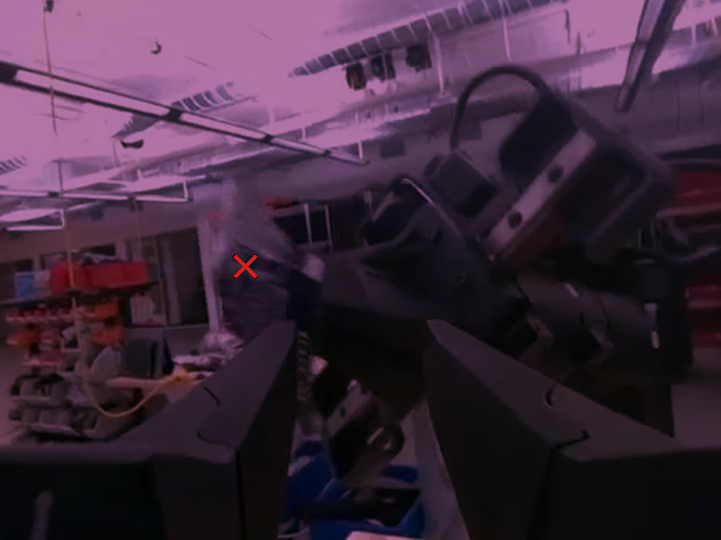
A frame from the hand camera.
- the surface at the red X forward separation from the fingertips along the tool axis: 58 mm
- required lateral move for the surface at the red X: Left
